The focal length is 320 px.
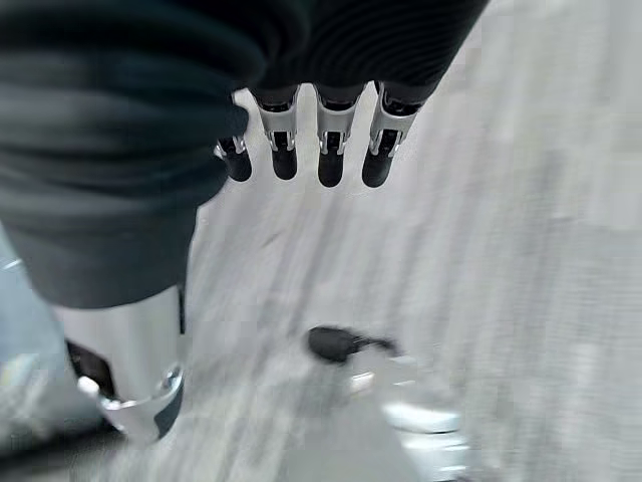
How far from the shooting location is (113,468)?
632 millimetres

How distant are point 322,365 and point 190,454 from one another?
0.303 metres

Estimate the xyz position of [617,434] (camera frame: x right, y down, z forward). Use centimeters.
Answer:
(48.3, 27.7, 48.3)

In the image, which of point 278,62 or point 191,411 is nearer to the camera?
point 278,62

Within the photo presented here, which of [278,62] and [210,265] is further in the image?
[210,265]

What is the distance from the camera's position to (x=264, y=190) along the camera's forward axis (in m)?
0.711

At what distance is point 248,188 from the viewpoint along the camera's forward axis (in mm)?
722

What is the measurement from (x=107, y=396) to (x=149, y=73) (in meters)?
0.069

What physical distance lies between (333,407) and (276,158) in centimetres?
51.5

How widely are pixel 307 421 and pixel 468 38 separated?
0.852 meters

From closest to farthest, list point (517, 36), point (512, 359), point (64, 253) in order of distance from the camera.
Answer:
point (64, 253), point (512, 359), point (517, 36)

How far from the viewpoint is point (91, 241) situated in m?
0.060

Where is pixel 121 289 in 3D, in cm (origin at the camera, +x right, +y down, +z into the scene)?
(-3.8, 0.7, 6.7)

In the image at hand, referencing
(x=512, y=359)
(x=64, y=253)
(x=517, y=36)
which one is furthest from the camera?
(x=517, y=36)

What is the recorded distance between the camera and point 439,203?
619 millimetres

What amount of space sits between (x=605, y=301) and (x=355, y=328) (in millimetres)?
412

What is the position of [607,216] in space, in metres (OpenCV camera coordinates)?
(0.525, -0.068, 0.551)

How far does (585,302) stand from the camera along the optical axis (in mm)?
530

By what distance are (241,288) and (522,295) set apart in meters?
0.522

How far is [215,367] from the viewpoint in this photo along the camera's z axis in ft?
2.076

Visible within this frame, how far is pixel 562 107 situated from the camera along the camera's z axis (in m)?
0.613

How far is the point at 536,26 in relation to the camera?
2.182 feet
